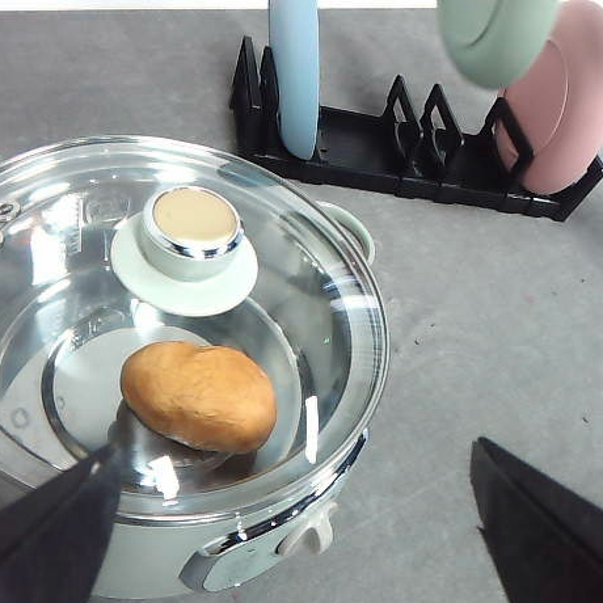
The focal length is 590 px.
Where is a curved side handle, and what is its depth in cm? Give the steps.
Location: (336, 213)
Opposite edges: (330, 202), (374, 254)
Size in the image = √((374 - 330)² + (254 - 202)²) = 68 px
True size ≈ 5.0 cm
Depth = focal length × true size / size in the image = 590 × 5.0 / 68 = 43.4 cm
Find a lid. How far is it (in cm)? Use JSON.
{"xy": [24, 324], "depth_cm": 35.1}
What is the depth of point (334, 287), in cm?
38.0
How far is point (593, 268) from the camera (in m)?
0.69
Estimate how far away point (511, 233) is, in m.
0.69
